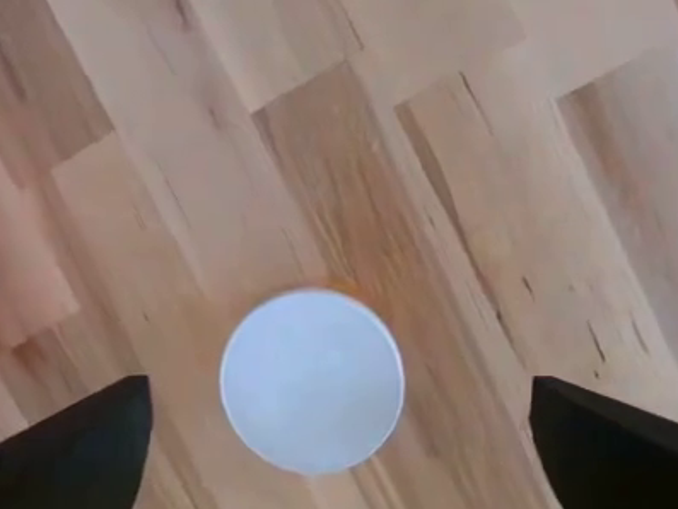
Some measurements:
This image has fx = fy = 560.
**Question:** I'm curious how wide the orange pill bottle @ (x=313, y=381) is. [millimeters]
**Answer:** 44 millimeters

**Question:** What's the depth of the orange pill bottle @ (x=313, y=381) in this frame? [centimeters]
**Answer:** 13.2 centimeters

